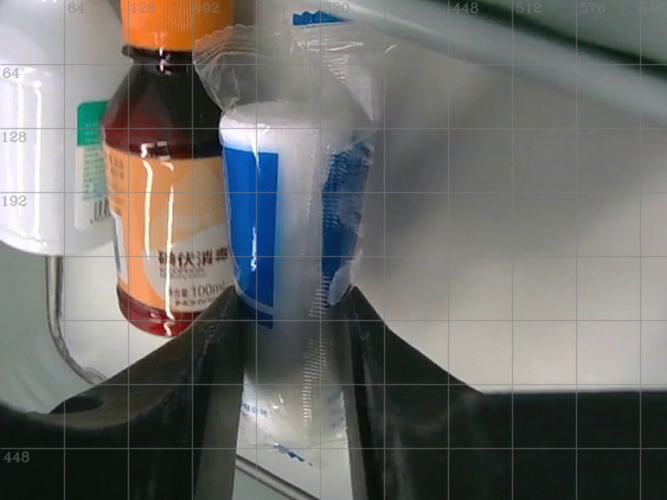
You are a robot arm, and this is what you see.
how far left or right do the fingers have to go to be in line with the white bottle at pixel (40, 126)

left 0.073 metres

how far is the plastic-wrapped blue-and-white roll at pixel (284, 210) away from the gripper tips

0.039 metres

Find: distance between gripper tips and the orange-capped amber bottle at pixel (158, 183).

0.047 metres

